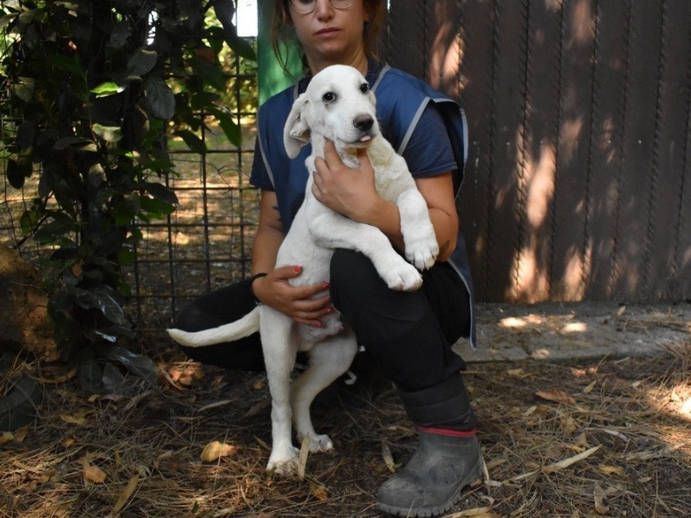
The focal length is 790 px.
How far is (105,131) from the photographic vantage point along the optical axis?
8.74ft

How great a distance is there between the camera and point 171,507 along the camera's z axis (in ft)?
7.48

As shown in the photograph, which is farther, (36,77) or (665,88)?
(665,88)

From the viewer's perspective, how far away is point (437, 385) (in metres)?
2.24

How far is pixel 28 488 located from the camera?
2414 mm

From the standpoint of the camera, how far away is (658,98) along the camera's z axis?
145 inches

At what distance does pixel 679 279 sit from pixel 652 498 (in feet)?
6.10

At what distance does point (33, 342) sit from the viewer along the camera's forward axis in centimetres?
296

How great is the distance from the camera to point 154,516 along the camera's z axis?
2.24 meters

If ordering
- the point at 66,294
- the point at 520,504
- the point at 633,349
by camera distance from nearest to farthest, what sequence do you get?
1. the point at 520,504
2. the point at 66,294
3. the point at 633,349

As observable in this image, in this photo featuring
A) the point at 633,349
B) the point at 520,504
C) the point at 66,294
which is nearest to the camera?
the point at 520,504

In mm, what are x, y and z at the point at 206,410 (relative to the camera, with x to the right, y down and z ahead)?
(-511, 555, 2910)

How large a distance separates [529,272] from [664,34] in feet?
4.10

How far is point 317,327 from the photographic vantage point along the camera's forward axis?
96.5 inches

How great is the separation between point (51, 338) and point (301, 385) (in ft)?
3.41

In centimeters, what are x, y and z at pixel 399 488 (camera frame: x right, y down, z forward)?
(15, 64, 222)

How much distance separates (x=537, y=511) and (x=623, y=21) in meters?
2.37

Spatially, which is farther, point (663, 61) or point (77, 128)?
point (663, 61)

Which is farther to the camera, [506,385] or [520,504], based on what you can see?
[506,385]

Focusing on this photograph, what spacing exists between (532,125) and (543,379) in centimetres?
123

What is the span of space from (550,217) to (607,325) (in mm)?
571

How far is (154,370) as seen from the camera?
9.71 feet

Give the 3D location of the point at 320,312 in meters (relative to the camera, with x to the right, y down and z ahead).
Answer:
(-0.08, 0.16, 2.40)
